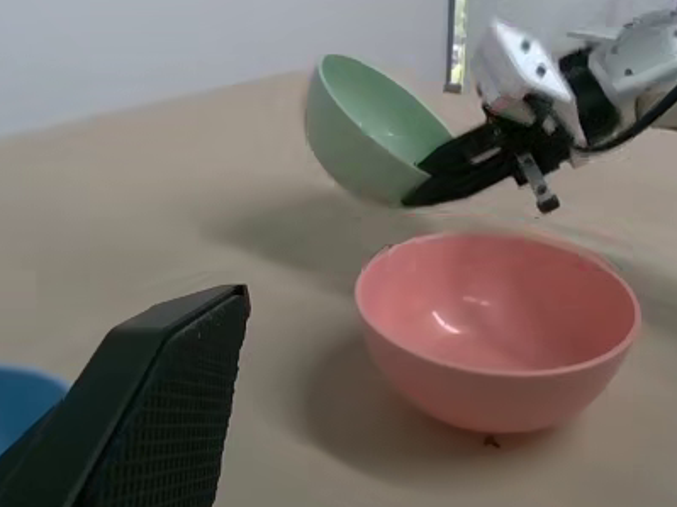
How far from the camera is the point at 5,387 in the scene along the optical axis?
0.926 ft

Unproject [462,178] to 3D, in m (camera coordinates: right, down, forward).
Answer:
(0.075, -0.045, 0.396)

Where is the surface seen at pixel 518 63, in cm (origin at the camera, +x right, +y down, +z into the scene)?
(9.5, -10.0, 34.2)

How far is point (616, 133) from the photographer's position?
1.219 ft

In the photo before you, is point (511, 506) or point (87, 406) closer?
point (87, 406)

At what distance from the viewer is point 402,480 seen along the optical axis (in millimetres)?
275

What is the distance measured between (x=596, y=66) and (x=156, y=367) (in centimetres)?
35.3

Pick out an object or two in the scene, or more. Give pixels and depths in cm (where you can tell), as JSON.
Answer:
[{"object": "pink bowl", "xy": [494, 324], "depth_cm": 35.4}, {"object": "green bowl", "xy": [367, 129]}]

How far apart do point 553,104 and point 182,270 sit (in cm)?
25.4

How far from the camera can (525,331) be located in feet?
1.132

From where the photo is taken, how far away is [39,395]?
0.912ft

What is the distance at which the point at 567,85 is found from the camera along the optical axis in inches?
14.14

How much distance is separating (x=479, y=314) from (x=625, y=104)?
5.68 inches

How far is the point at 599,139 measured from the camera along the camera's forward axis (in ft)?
1.222

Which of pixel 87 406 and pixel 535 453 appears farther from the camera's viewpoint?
pixel 535 453

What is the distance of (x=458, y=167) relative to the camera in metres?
0.396

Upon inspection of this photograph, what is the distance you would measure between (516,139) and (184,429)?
1.079ft

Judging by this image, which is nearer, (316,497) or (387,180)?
(316,497)
